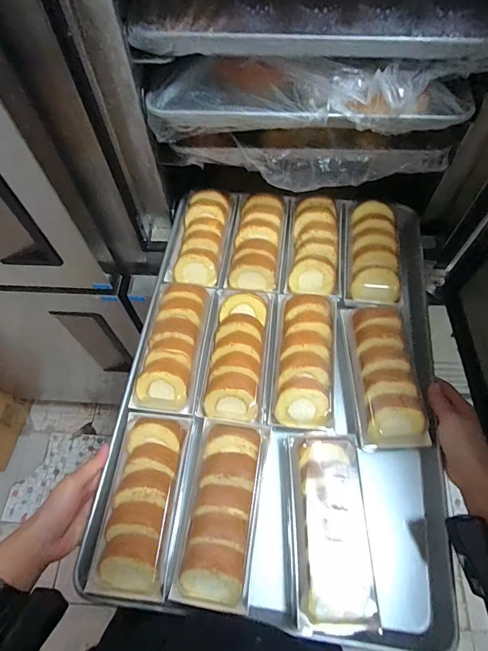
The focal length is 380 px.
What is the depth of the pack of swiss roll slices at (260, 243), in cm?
60.6
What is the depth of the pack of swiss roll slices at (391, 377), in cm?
49.8
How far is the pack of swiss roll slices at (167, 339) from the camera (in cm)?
52.8
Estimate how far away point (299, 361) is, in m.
0.492
